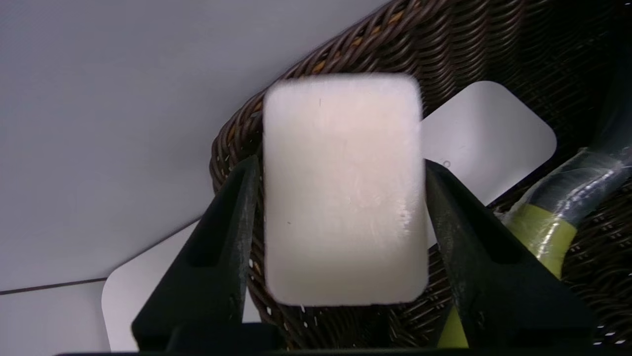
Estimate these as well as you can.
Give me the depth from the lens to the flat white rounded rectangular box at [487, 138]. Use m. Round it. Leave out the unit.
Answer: 0.21
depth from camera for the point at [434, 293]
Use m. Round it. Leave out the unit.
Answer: 0.20
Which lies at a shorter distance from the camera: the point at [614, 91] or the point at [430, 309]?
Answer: point at [614, 91]
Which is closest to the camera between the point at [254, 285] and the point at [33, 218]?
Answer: point at [254, 285]
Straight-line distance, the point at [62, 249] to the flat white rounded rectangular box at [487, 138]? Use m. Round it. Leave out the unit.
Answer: 0.31
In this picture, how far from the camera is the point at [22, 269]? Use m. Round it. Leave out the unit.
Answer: 0.23
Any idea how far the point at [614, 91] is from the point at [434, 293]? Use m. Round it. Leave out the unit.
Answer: 0.14
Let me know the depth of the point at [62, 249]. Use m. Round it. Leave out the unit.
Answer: 0.24
